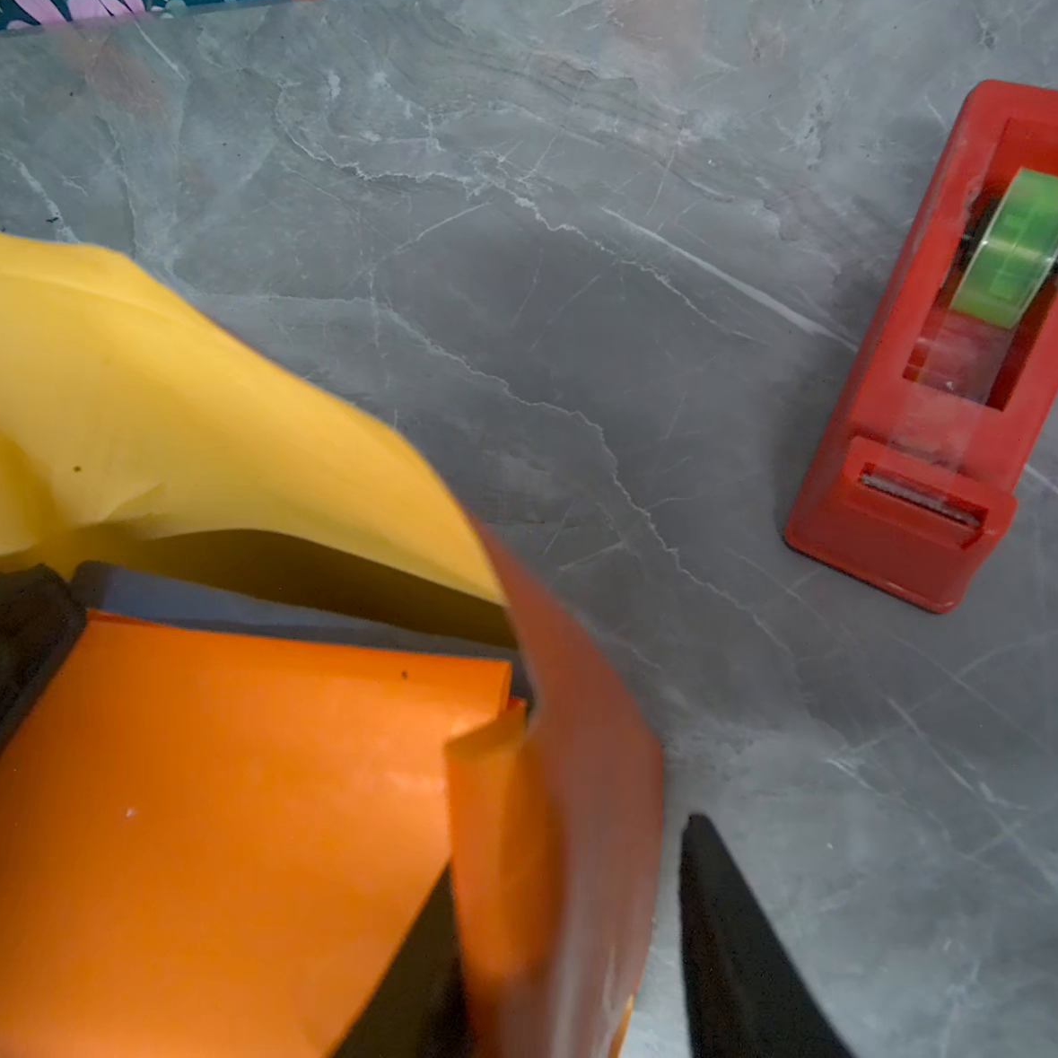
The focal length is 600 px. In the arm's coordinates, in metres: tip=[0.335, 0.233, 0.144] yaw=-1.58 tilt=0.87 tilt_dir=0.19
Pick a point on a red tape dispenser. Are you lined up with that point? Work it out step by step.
Red tape dispenser: at (1020, 230)
Where the gripper would land if it went straight down: (660, 806)
Gap right in the image ~ 0.117 m
Gap up in the image ~ 0.145 m
Image right, in the arm's axes = (cos(yaw), sin(yaw)) = (cos(-1.58), sin(-1.58)) = (-0.009, -1.000)
Image up, in the arm's axes = (-sin(yaw), cos(yaw)) = (1.000, -0.009)
Move = gap right * image right + gap up * image up = 0.117 * (-0.009, -1.000) + 0.145 * (1.000, -0.009) = (0.144, -0.118) m
New position = tip + move = (0.335, 0.233) + (0.144, -0.118) = (0.479, 0.115) m
Length of the move = sqrt(0.144**2 + (-0.118)**2) = 0.186 m
Lined up (within 0.02 m)? 0.186 >= 0.02, so no
